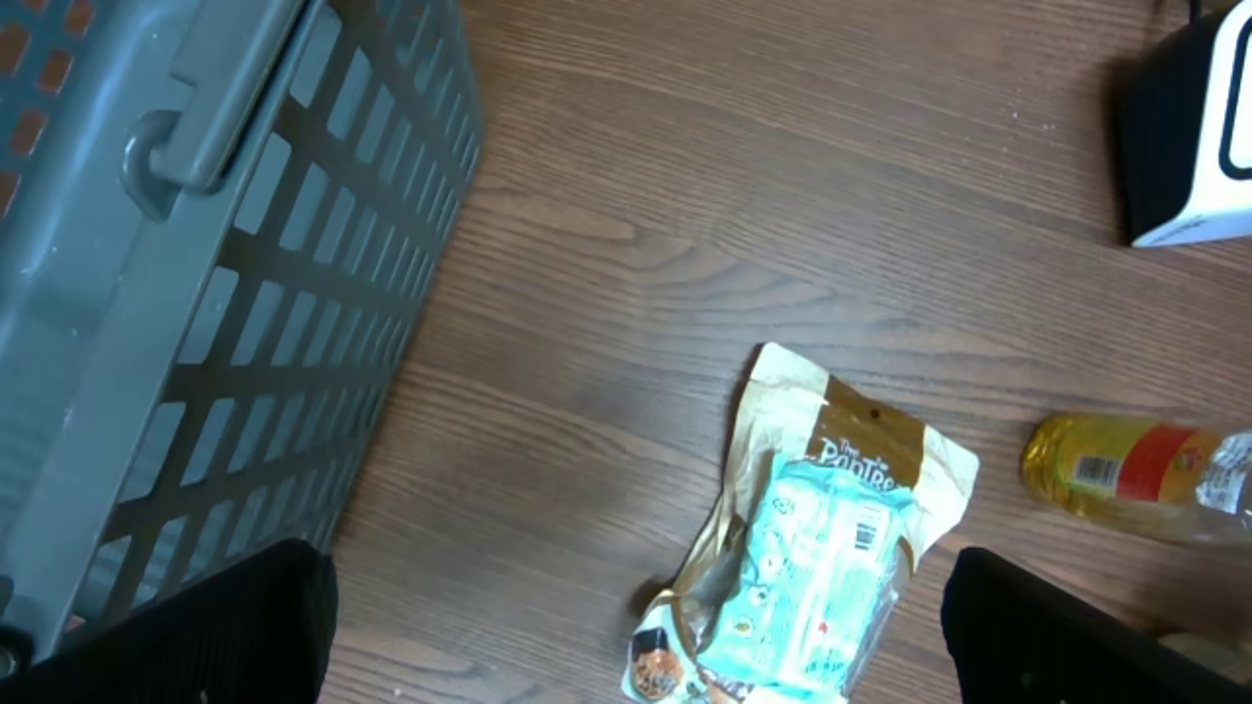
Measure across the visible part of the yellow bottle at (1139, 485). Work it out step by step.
Physical size ≈ 5.9 cm
Endpoints: (1133, 530), (1148, 419)
Size in pixels = √((1148 − 1133)² + (530 − 419)²) = 112 px
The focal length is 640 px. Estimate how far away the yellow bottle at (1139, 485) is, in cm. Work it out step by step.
Distance = focal length × physical size ÷ size in pixels = 640 × 5.9 ÷ 112 = 33.7 cm
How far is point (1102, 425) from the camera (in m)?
0.358
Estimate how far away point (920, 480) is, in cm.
36.9
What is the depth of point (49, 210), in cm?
37.8
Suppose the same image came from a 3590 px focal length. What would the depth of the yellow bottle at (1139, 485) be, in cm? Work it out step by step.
Distance = focal length × physical size ÷ size in pixels = 3590 × 5.9 ÷ 112 = 189.1 cm
